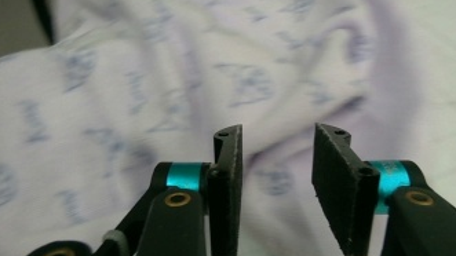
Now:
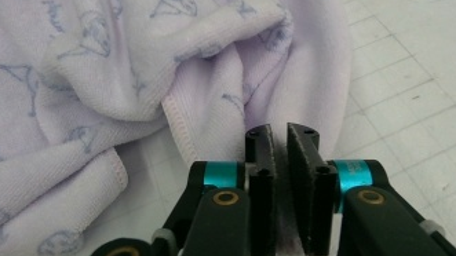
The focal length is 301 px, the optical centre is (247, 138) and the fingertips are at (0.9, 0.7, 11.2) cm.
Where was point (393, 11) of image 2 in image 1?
[452, 79]
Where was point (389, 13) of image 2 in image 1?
[448, 80]
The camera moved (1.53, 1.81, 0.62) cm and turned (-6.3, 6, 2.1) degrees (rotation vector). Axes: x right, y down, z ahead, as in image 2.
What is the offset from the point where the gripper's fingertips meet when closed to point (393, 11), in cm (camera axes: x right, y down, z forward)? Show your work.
Same point in image 1: (452, 79)
Lens distortion: small
Corrected for the turn = (452, 79) rotated by (6.3, -6, -2.1) degrees = (411, 42)
Shift in y = 42 - 11 = 31 px
Pixels from centre = 42 - 138 = -96 px
Depth = (focal length * move down - pixels from centre * move ahead) / shift = (301 * 1.81 - (-96) * 0.62) / 31 = (544.81 - (-59.52)) / 31 = 604.33 / 31 = 19.5 cm
Right of the camera = (x - centre x) * depth / focal length = (393 - 247) * 19.5 / 301 = 9.5 cm
Down from the camera = (y - centre y) * depth / focal length = (11 - 138) * 19.5 / 301 = -8.2 cm
From the fingertips = (right, down, depth) - fingertips = (9.5, -8.2, 19.5) - (0.9, 0.7, 11.2) = (8.6, -8.9, 8.3) cm
Is that point where the fingertips would close? no
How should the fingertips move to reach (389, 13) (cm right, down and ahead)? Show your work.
Same point in image 1: (448, 80)
Lens distortion: small
Corrected for the turn = (448, 80) rotated by (6.3, -6, -2.1) degrees = (407, 43)
Shift in y = 43 - 13 = 30 px
Pixels from centre = 43 - 138 = -95 px
Depth = (focal length * move down - pixels from centre * move ahead) / shift = (301 * 1.81 - (-95) * 0.62) / 30 = (544.81 - (-58.9)) / 30 = 603.71 / 30 = 20.1 cm
Right of the camera: about 9.6 cm
Down from the camera: about -8.5 cm
From the fingertips = (right, down, depth) - fingertips = (9.6, -8.5, 20.1) - (0.9, 0.7, 11.2) = (8.7, -9.2, 8.9) cm
Is that point where the fingertips would close? no
